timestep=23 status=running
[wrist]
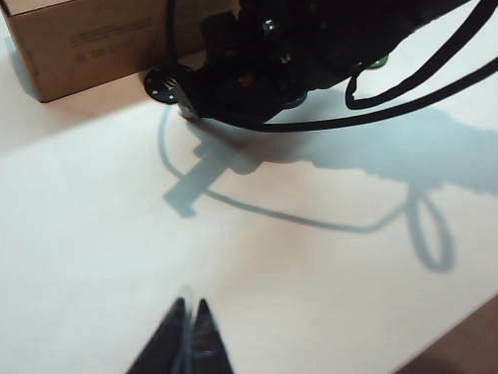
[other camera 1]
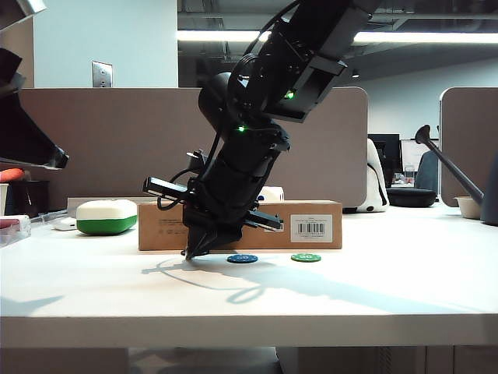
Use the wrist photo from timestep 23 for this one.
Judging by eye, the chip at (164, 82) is 31.6 cm from the camera.
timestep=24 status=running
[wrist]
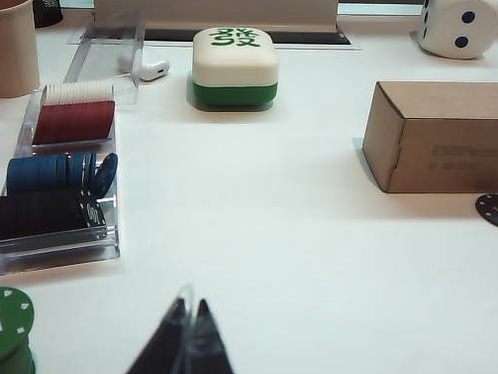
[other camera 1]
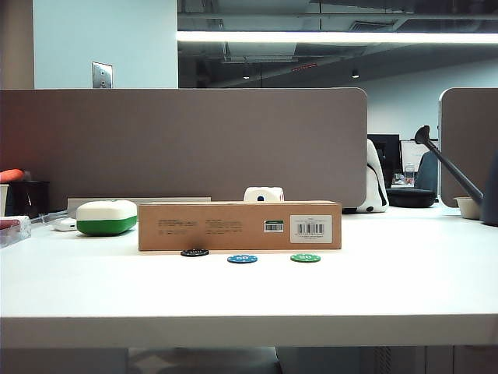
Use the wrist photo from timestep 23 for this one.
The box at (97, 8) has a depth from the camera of 27.5 cm.
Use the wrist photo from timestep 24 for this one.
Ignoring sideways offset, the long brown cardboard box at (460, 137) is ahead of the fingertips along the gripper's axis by 22.6 cm.
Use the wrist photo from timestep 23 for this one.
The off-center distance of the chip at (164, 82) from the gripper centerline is 4.2 cm to the left.
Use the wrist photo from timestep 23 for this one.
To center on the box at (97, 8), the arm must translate left.
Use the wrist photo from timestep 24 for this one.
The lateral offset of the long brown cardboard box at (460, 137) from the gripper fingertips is 17.3 cm to the right.
